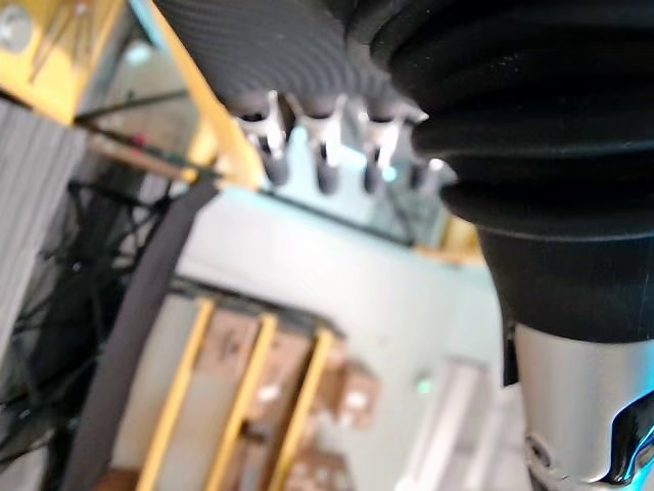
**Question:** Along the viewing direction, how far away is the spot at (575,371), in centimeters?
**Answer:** roughly 7.2cm

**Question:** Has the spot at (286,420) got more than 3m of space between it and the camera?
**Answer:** no

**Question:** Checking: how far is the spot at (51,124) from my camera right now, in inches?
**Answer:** roughly 31.4in

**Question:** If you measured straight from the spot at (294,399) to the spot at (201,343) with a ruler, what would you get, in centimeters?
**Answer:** roughly 48.1cm

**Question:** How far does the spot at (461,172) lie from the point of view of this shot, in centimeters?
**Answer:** roughly 6.8cm

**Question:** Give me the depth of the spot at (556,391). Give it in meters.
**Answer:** roughly 0.077m

